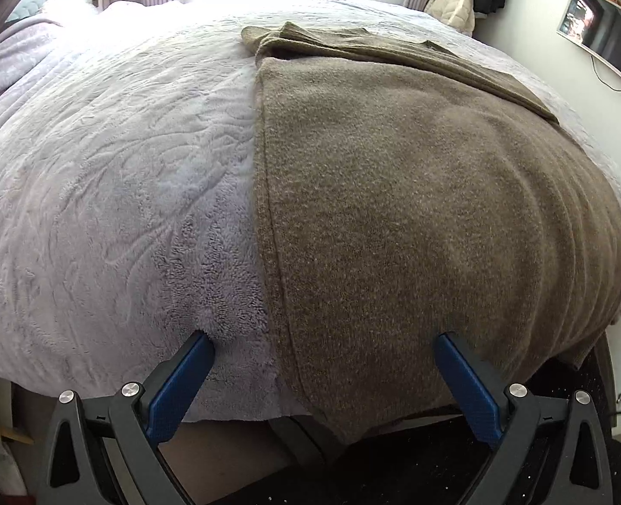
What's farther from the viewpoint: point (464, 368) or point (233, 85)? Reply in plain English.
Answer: Point (233, 85) sits farther back.
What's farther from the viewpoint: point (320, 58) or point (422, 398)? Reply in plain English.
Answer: Point (320, 58) sits farther back.
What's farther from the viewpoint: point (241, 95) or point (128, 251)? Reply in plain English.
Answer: Point (241, 95) sits farther back.
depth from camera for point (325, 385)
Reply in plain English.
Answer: About 98 mm.
